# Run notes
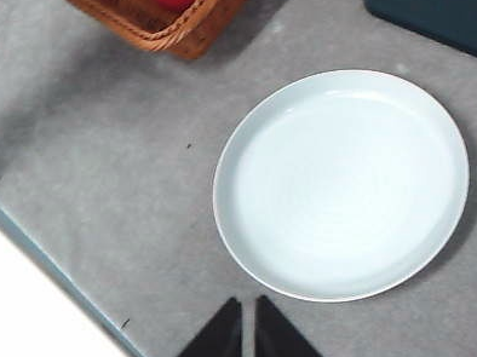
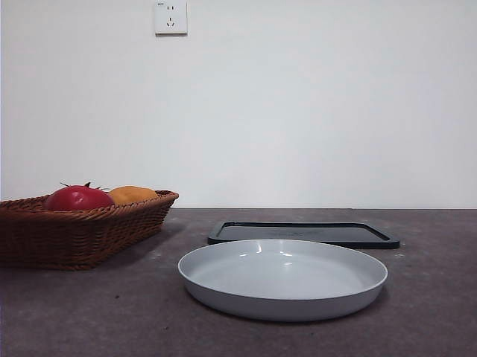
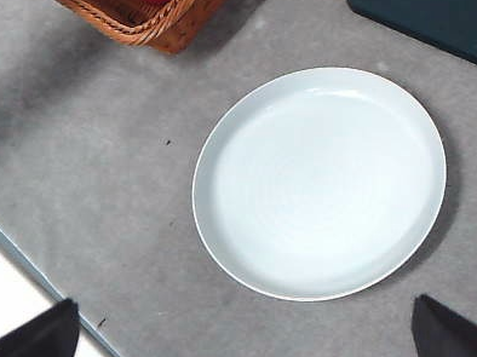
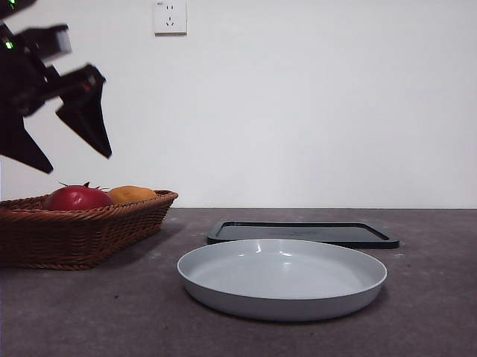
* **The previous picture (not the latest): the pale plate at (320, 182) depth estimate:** 40.5 cm
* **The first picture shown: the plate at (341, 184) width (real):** 18.5 cm
